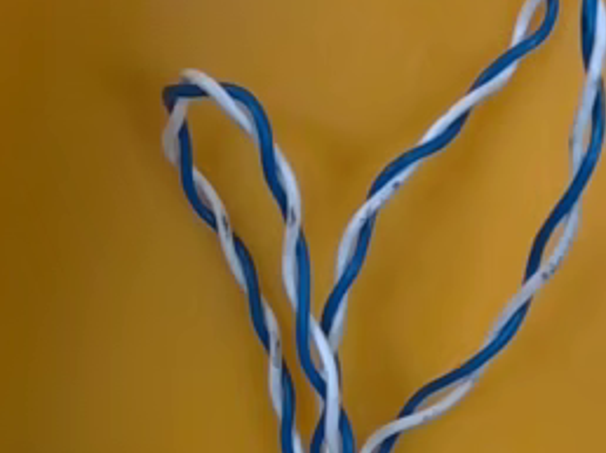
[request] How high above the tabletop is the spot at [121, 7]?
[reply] 0.0 centimetres
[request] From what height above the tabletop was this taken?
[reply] 9.1 centimetres
